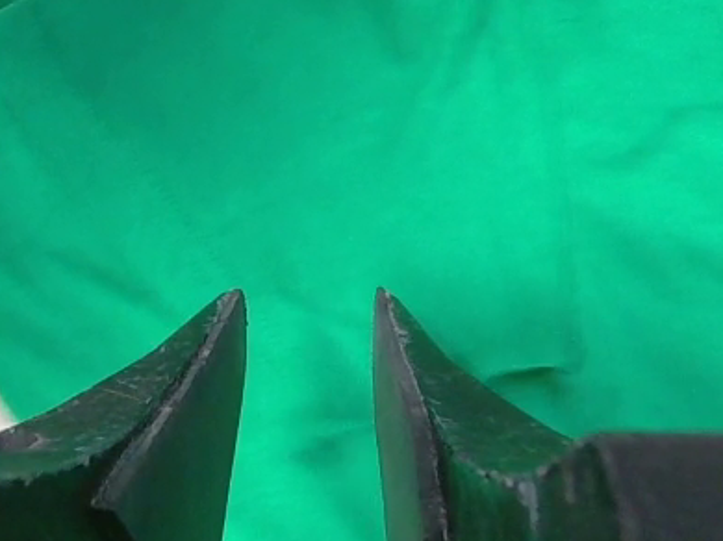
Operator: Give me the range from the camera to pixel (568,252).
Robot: approx. 19.5 cm
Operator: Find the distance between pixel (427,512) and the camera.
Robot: approx. 7.0 cm
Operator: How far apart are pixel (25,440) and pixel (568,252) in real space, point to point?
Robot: approx. 15.1 cm
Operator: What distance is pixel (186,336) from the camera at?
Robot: approx. 11.9 cm
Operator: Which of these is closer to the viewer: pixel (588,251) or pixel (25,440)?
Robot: pixel (25,440)
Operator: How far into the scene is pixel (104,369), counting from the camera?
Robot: approx. 23.0 cm
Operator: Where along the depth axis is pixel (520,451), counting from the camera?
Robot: approx. 7.5 cm
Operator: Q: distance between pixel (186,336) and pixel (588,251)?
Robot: approx. 11.8 cm
